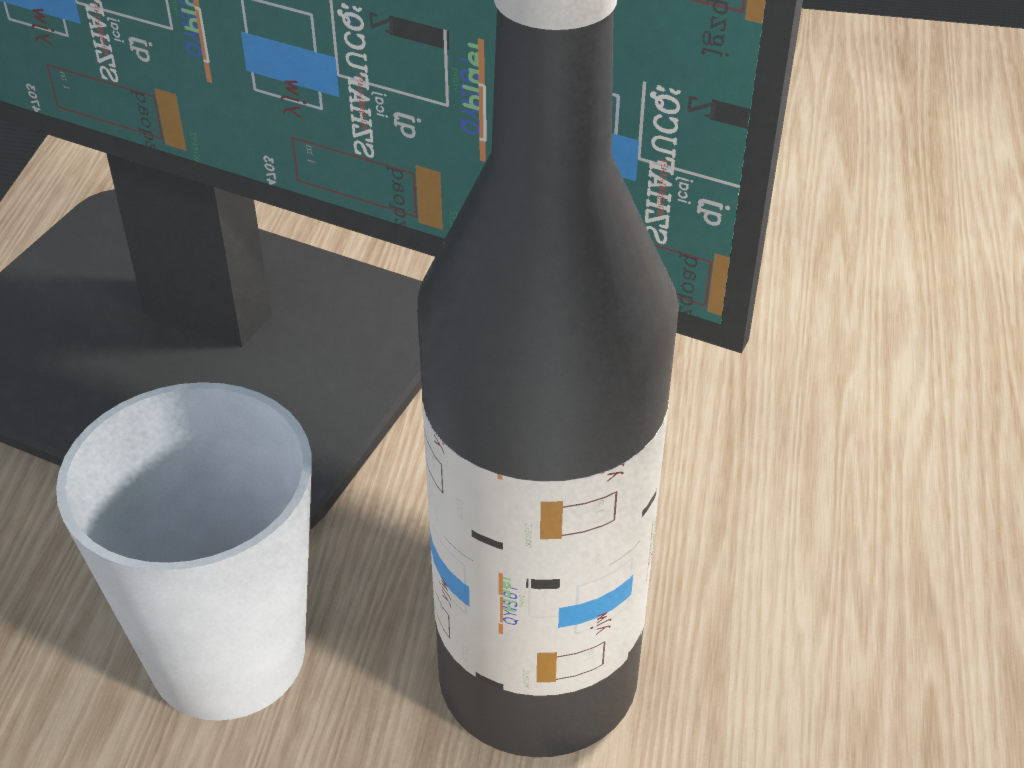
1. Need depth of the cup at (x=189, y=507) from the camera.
21.3 inches
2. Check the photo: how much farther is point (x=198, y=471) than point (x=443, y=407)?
4.5 inches
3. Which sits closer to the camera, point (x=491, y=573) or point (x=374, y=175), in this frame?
Point (x=491, y=573)
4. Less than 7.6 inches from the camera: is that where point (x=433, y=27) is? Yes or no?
No
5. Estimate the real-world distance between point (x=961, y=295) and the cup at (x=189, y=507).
15.3 inches
